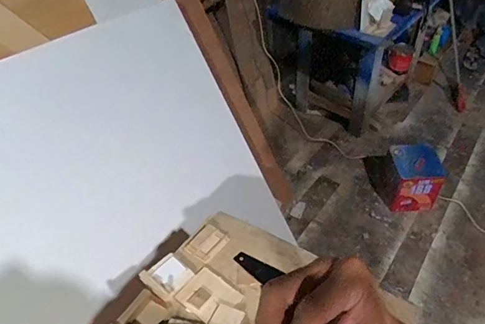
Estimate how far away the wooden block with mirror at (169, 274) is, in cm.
83.0
